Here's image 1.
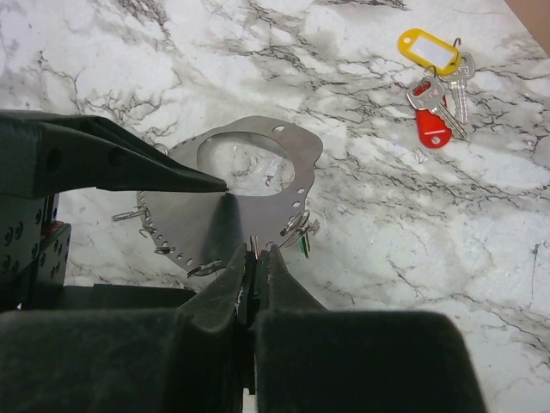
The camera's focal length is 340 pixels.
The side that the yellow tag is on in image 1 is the right.
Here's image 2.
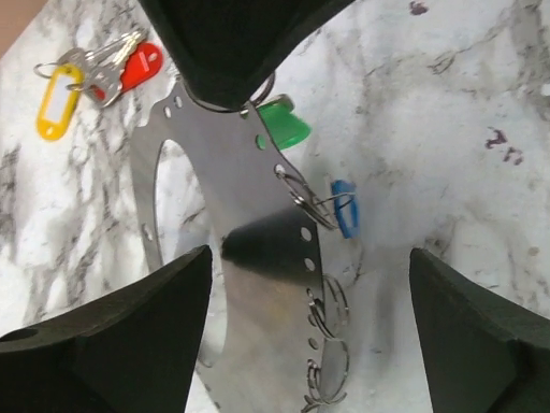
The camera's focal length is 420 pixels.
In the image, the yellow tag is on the left.
